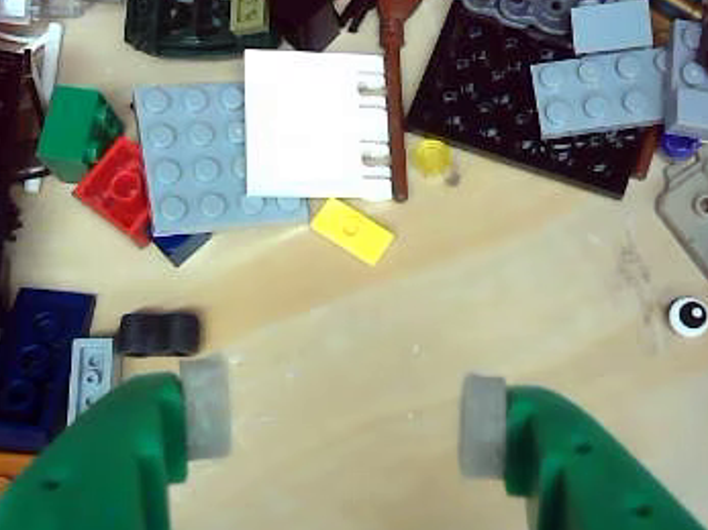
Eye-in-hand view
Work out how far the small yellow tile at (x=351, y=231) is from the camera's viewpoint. 19.6 cm
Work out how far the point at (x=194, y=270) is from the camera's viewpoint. 19.8 cm
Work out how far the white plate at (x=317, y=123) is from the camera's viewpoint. 19.3 cm
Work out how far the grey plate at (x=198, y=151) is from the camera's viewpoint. 19.1 cm
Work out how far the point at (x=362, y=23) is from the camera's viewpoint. 20.0 cm
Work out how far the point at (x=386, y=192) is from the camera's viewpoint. 19.5 cm
